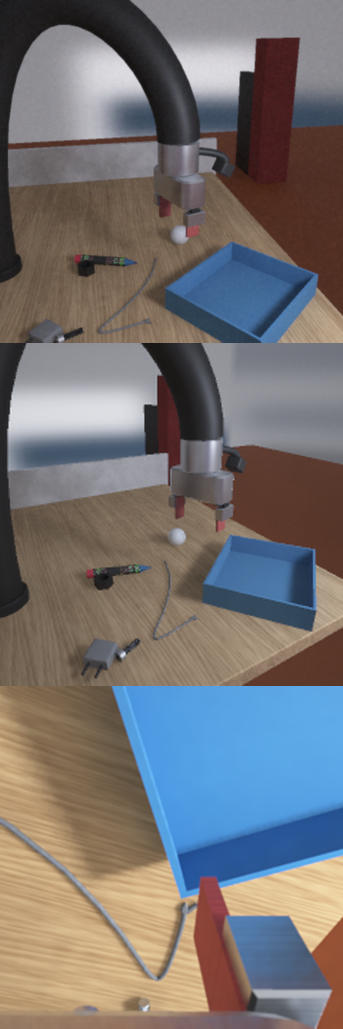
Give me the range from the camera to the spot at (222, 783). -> 22.2 cm
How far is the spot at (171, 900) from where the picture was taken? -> 26.9 cm
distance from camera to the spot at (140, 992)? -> 32.0 cm
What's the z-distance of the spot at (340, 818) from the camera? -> 23.2 cm
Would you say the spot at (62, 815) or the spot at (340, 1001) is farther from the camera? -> The spot at (340, 1001)
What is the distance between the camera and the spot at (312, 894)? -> 28.1 cm
